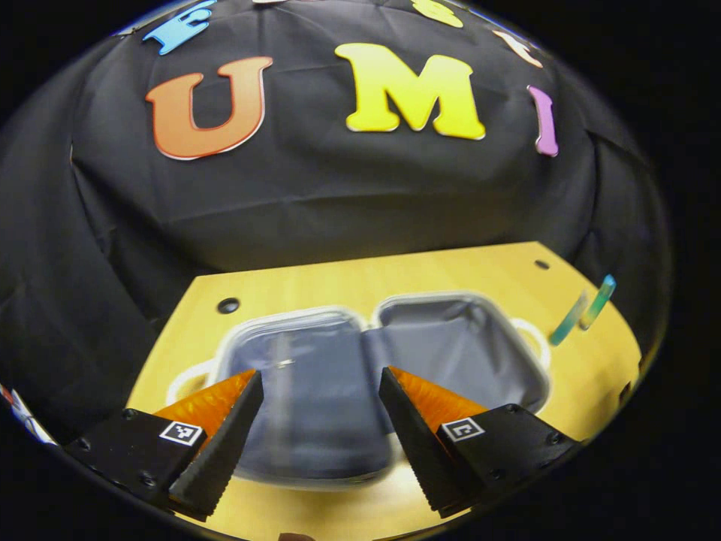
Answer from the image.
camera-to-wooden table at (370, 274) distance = 54 centimetres
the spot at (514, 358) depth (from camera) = 27 centimetres
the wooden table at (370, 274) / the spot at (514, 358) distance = 36 centimetres
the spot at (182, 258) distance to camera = 47 centimetres
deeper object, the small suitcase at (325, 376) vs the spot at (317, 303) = the spot at (317, 303)
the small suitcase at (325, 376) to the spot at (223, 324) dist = 24 centimetres
